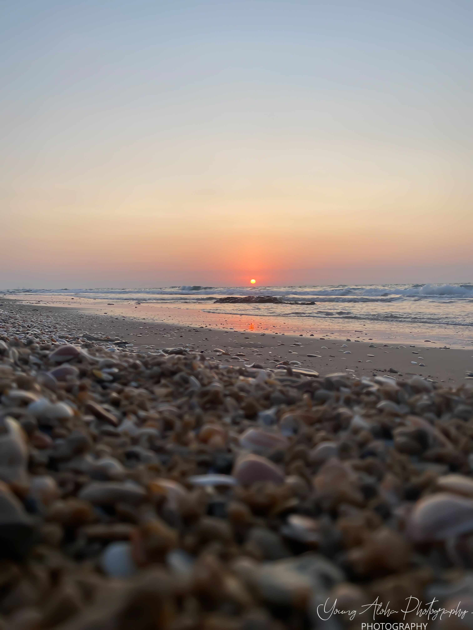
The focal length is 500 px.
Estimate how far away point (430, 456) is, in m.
0.26
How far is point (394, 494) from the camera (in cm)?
21.4
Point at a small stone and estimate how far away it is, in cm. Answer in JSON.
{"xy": [297, 579], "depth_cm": 16.0}
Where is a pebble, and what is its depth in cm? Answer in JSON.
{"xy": [112, 493], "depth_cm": 19.8}
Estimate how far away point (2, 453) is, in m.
0.22
